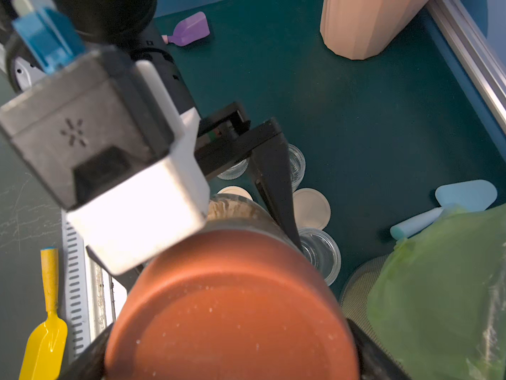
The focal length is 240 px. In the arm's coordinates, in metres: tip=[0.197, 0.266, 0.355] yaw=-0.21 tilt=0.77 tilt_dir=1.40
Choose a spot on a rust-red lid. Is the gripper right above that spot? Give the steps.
Rust-red lid: at (231, 333)
Going straight down, the gripper lands at: (223, 336)
Offset right in the image ≈ 0.004 m
Offset up in the image ≈ 0.006 m
Image right, in the arm's axes = (cos(yaw), sin(yaw)) = (cos(-0.21), sin(-0.21)) = (0.978, -0.208)
Image up, in the arm's axes = (-sin(yaw), cos(yaw)) = (0.208, 0.978)
Move = offset right × image right + offset up × image up = 0.004 × (0.978, -0.208) + 0.006 × (0.208, 0.978) = (0.005, 0.005) m
Goal = tip + move = (0.197, 0.266) + (0.005, 0.005) = (0.202, 0.271) m
Length of the move = √(0.005² + 0.005²) = 0.007 m
Lined up (within 0.02 m)? 0.007 < 0.02, so yes
